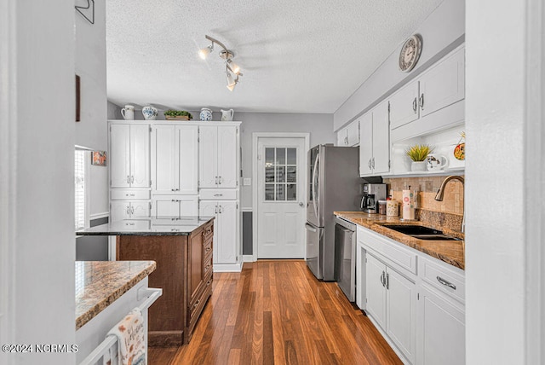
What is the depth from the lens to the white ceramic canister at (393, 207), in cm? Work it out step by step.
Edges: (392, 199), (392, 217)
Physical span parallel to the image plane ≈ 19.1 cm
Span in pixels = 217 − 199 = 18 px
Focal length ≈ 280 px
Distance from the camera = focal length × physical span / span in pixels = 280 × 19.1 / 18 = 297.1 cm
